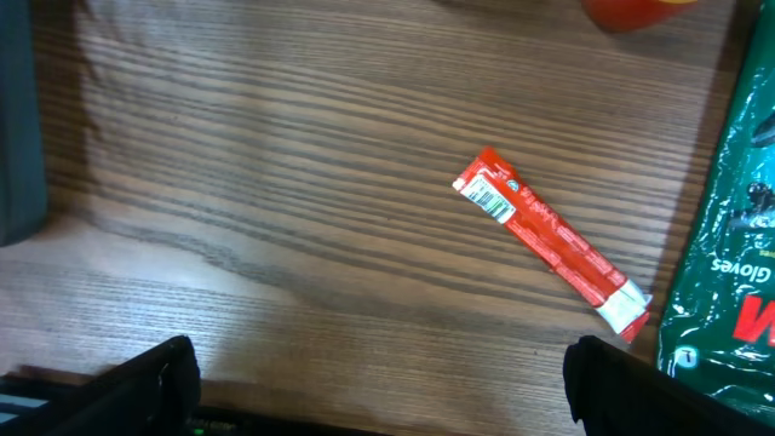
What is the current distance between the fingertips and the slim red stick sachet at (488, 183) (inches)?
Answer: 7 in
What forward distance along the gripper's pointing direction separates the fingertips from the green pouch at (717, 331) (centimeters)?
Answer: 12 cm
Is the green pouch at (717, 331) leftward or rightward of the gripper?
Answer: right
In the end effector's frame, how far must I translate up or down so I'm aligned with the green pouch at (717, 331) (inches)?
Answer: down by 4 in
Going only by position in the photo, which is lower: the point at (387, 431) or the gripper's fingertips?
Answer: the point at (387, 431)
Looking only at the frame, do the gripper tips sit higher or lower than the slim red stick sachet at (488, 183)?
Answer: lower
